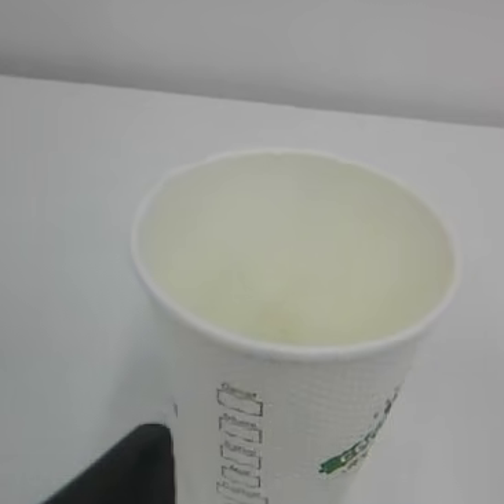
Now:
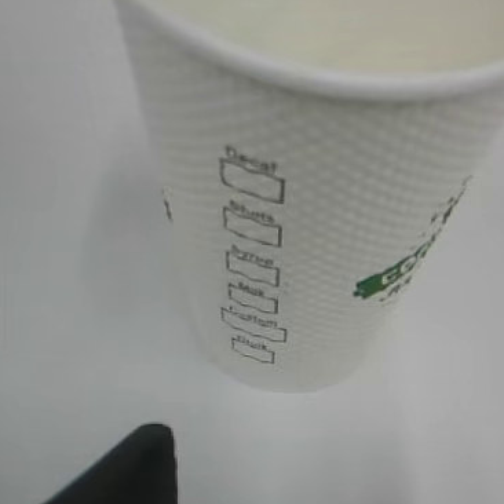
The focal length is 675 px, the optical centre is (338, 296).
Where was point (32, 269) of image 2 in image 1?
[59, 447]
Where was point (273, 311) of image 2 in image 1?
[257, 486]
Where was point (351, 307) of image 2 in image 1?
[318, 481]
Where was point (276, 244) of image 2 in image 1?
[257, 441]
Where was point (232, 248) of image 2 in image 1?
[225, 443]
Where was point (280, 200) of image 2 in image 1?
[260, 414]
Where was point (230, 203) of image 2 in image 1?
[224, 415]
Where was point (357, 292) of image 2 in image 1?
[322, 470]
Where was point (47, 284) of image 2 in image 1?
[71, 460]
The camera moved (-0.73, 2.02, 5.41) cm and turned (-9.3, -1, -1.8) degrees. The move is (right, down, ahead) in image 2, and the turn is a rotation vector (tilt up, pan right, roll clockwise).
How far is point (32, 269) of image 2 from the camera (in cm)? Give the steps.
In image 1: (59, 447)
Lens distortion: small
Without the rotation = (59, 447) rotated by (9.3, 1, 1.8) degrees = (76, 326)
Shift in y = 326 - 269 = 57 px
Pixels from centre = 326 - 296 = 30 px
Depth = (focal length * move down - pixels from centre * move ahead) / shift = (675 * 2.02 - 30 * 5.41) / 57 = (1363.5 - 162.3) / 57 = 1201.2 / 57 = 21.1 cm
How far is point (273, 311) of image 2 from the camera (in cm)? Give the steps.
In image 1: (257, 486)
Lens distortion: small
Without the rotation = (257, 486) rotated by (9.3, 1, 1.8) degrees = (267, 369)
Shift in y = 369 - 311 = 58 px
Pixels from centre = 369 - 296 = 73 px
Depth = (focal length * move down - pixels from centre * move ahead) / shift = (675 * 2.02 - 73 * 5.41) / 58 = (1363.5 - 394.93) / 58 = 968.57 / 58 = 16.7 cm
